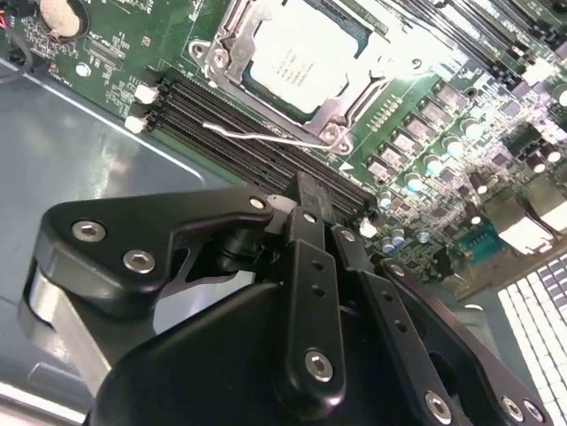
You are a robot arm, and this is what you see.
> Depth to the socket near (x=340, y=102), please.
7.2 inches.
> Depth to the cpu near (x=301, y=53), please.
6.6 inches.
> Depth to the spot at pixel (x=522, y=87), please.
6.0 inches.
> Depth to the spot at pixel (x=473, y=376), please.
3.5 inches.
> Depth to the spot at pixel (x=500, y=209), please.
7.9 inches.
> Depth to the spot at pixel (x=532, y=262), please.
7.6 inches.
